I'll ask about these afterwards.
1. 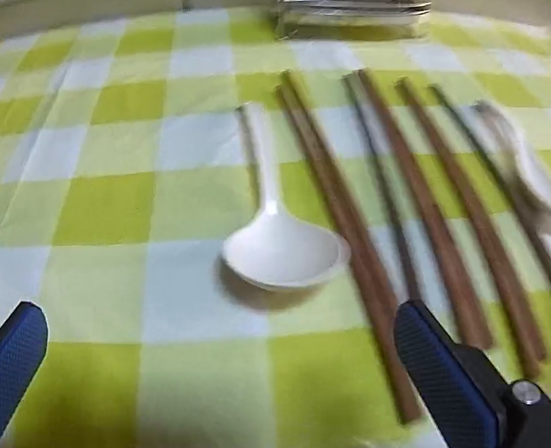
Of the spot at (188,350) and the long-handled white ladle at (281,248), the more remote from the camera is the long-handled white ladle at (281,248).
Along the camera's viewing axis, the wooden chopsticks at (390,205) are 23.8 centimeters out.
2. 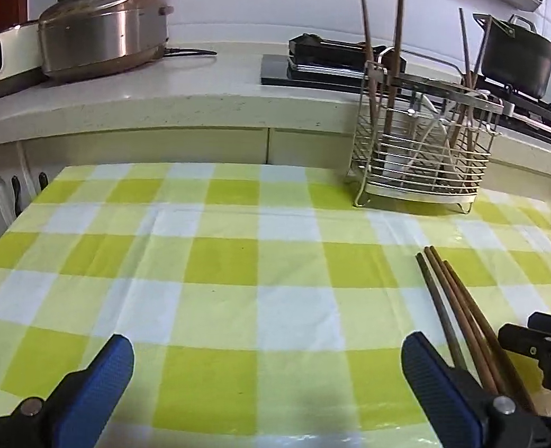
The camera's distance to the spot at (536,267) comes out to 28.4 centimeters.
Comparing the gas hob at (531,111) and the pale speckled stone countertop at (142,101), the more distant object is the gas hob.
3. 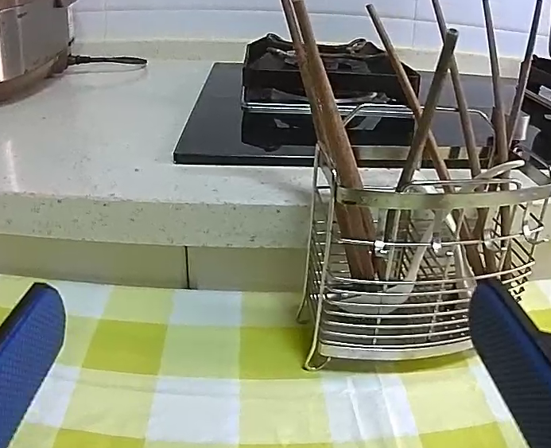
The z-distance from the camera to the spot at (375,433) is 29.1 centimeters.
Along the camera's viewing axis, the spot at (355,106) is 55.1 centimeters out.
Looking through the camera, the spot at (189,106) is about 57.9 centimeters away.
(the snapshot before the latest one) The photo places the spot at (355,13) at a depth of 77.9 centimeters.
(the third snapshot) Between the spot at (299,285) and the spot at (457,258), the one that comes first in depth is the spot at (457,258).
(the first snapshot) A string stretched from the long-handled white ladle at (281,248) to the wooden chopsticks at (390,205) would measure 7.4 centimeters.
